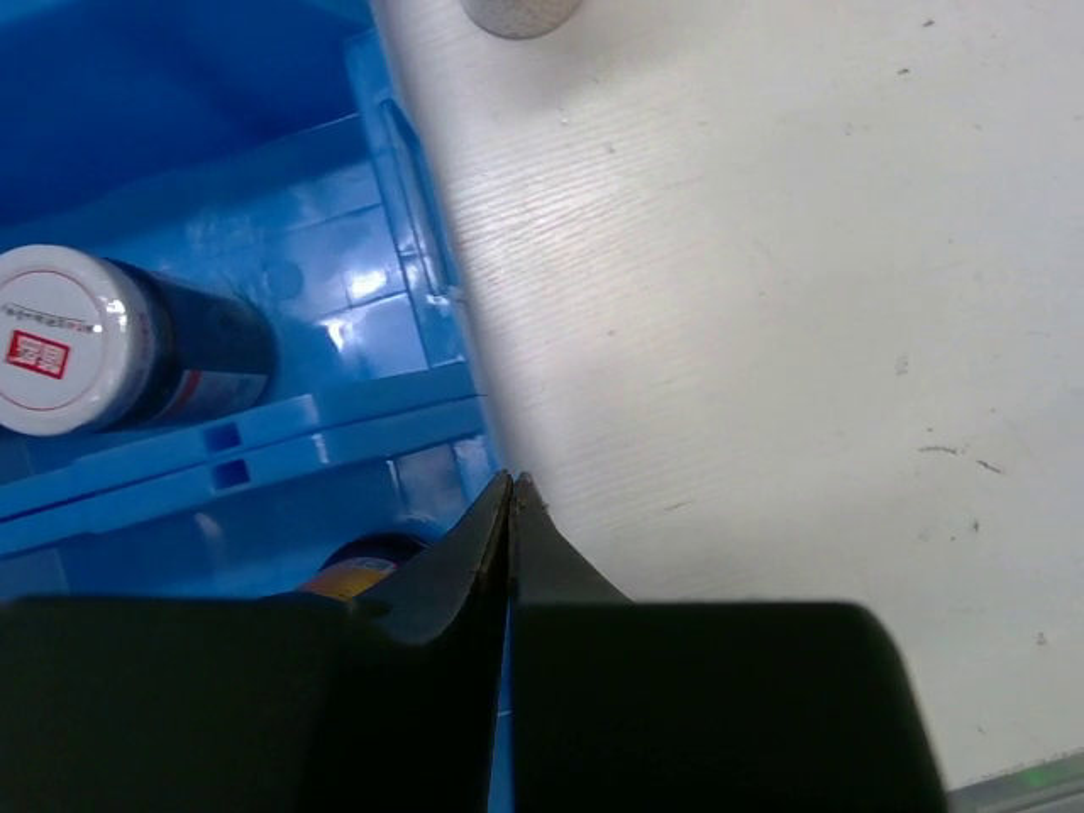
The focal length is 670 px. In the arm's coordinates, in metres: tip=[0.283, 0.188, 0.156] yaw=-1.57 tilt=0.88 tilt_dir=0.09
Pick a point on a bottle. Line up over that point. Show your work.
Bottle: at (110, 346)
Going straight down, the gripper lands at: (562, 451)
Offset right in the picture ≈ -0.134 m
Offset up in the picture ≈ 0.036 m
Picture right, in the arm's axes = (cos(yaw), sin(yaw)) = (cos(-1.57), sin(-1.57)) = (0.001, -1.000)
Picture up, in the arm's axes = (-sin(yaw), cos(yaw)) = (1.000, 0.001)
Move = offset right × picture right + offset up × picture up = -0.134 × (0.001, -1.000) + 0.036 × (1.000, 0.001) = (0.036, 0.134) m
New position = tip + move = (0.283, 0.188) + (0.036, 0.134) = (0.319, 0.322) m
Length of the move = √(0.036² + 0.134²) = 0.139 m
Lined up before the move (within 0.02 m)? 0.139 ≥ 0.02, so no
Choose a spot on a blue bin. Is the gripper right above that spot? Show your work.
Blue bin: at (227, 148)
Going straight down, the gripper lands at: (562, 451)
Offset right in the picture ≈ -0.149 m
Offset up in the picture ≈ 0.132 m
Picture right, in the arm's axes = (cos(yaw), sin(yaw)) = (cos(-1.57), sin(-1.57)) = (0.001, -1.000)
Picture up, in the arm's axes = (-sin(yaw), cos(yaw)) = (1.000, 0.001)
Move = offset right × picture right + offset up × picture up = -0.149 × (0.001, -1.000) + 0.132 × (1.000, 0.001) = (0.132, 0.149) m
New position = tip + move = (0.283, 0.188) + (0.132, 0.149) = (0.415, 0.337) m
Length of the move = √(0.132² + 0.149²) = 0.199 m
Lined up (within 0.02 m)? 0.199 ≥ 0.02, so no
